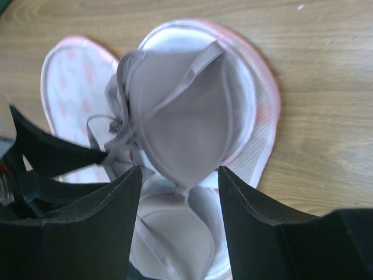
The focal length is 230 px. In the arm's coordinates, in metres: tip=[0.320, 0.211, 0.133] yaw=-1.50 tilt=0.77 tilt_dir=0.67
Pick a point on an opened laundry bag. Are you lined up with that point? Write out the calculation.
Opened laundry bag: at (263, 99)
Going straight down, the gripper lands at: (223, 141)
Gap right in the image ≈ 0.033 m
Gap up in the image ≈ 0.040 m
Image right, in the arm's axes = (cos(yaw), sin(yaw)) = (cos(-1.50), sin(-1.50)) = (0.071, -0.997)
Image up, in the arm's axes = (-sin(yaw), cos(yaw)) = (0.997, 0.071)
Move = gap right × image right + gap up × image up = 0.033 × (0.071, -0.997) + 0.040 × (0.997, 0.071) = (0.042, -0.030) m
New position = tip + move = (0.320, 0.211) + (0.042, -0.030) = (0.362, 0.181) m
Length of the move = √(0.042² + (-0.030)²) = 0.052 m
Lined up (within 0.02 m)? 0.052 ≥ 0.02, so no
